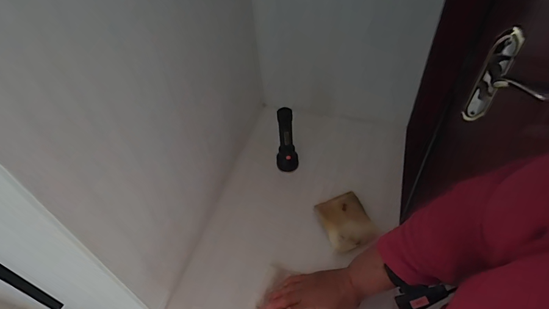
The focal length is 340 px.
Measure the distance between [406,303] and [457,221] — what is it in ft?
0.484

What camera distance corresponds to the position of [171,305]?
563 millimetres

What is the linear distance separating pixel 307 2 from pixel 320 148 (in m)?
0.466

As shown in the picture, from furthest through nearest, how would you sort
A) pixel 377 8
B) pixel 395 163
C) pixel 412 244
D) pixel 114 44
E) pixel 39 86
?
pixel 395 163, pixel 377 8, pixel 412 244, pixel 114 44, pixel 39 86

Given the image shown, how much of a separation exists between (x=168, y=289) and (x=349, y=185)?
0.696 metres

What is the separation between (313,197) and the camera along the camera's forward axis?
1.147m

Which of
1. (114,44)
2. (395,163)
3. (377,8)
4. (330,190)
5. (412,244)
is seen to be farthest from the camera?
(330,190)

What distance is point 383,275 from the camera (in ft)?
1.573

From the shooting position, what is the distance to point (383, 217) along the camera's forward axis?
1159mm

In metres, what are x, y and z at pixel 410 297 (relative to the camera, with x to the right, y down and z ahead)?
(0.189, 0.198, 0.475)

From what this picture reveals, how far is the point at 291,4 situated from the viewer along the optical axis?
0.695 m

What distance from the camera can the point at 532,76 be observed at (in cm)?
63.8

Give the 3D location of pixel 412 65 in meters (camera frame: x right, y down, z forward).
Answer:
(0.275, -0.178, 0.683)

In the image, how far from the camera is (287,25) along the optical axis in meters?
0.750

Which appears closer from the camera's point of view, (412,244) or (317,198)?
(412,244)

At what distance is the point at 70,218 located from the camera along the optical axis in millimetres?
352

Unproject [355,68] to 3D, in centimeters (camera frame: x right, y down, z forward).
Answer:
(17.6, -18.5, 73.9)

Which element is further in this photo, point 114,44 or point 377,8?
point 377,8

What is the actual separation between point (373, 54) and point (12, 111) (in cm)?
58.9

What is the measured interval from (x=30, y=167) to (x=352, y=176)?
90.8 cm

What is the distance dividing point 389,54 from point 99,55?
510 millimetres

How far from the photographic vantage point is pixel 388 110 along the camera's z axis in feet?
2.750

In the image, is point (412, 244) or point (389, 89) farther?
point (389, 89)
